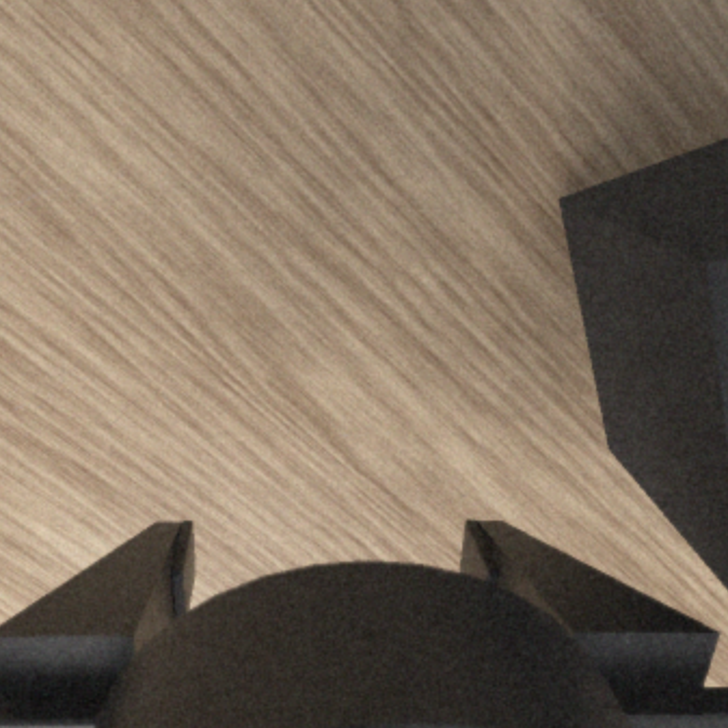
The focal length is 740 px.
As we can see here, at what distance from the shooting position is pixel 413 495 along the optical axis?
18.3 centimetres

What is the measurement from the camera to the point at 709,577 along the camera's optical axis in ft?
0.65

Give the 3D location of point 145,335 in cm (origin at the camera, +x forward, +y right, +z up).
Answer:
(16.3, -4.9, 0.6)

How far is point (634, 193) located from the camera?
14.6cm

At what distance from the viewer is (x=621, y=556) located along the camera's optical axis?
19.4cm

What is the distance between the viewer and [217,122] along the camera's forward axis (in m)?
0.15

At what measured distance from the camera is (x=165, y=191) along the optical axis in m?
0.15

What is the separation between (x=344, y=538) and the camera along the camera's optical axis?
185 millimetres

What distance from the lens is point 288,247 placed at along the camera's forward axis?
0.16 meters

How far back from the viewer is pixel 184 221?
156 mm
